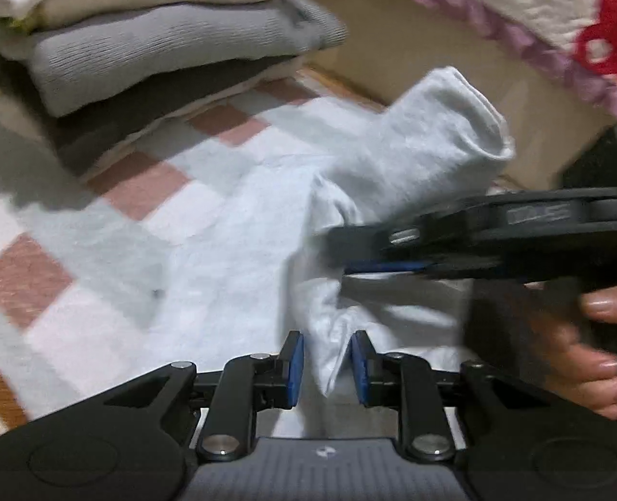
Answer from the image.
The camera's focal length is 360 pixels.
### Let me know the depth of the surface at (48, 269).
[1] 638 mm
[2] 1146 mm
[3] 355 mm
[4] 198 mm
[4]

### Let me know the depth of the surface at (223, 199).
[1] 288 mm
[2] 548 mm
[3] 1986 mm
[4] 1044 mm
[1]

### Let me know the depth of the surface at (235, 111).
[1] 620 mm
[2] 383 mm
[2]

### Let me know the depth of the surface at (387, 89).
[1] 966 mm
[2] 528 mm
[2]

